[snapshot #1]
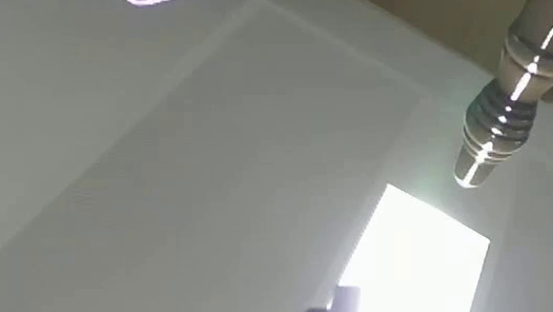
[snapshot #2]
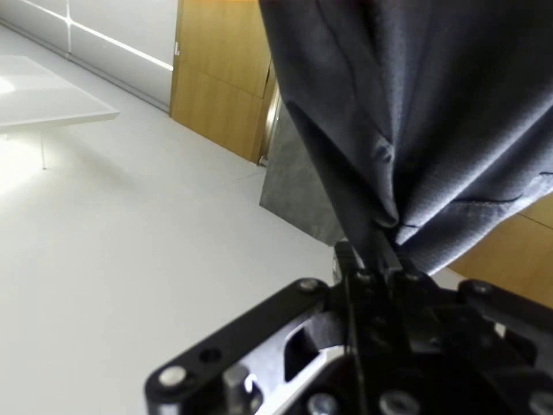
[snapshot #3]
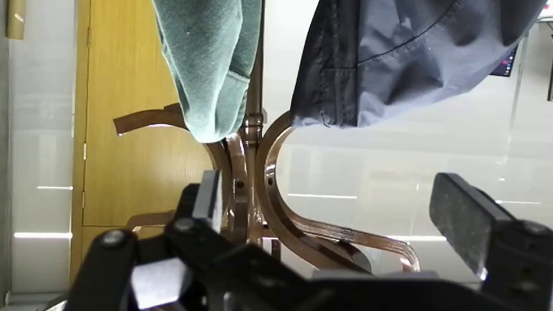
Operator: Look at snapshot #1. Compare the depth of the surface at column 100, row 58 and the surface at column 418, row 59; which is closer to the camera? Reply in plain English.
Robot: The surface at column 100, row 58.
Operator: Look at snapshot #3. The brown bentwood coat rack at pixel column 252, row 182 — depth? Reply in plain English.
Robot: That's 0.43m.
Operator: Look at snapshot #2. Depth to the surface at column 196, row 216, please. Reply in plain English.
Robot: Roughly 2.37m from the viewpoint.
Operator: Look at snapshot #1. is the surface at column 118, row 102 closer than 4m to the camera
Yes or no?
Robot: yes
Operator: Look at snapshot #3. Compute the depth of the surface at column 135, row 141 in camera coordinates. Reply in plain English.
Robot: 2.31m or so.
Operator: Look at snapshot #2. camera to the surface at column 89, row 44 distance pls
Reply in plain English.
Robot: About 4.10m.
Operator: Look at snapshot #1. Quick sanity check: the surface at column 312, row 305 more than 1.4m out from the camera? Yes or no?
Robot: no
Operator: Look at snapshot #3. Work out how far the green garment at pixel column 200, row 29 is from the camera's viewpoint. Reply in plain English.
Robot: 0.20m, roughly.
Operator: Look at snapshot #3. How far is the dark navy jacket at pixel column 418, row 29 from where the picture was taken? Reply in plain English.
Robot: That's 0.31m.
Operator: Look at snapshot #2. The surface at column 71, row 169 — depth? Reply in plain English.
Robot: Somewhere near 2.49m.
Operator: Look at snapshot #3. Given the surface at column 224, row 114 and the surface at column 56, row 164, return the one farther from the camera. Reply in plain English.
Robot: the surface at column 56, row 164
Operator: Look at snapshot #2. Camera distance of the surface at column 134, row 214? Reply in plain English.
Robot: It's 2.24m away.
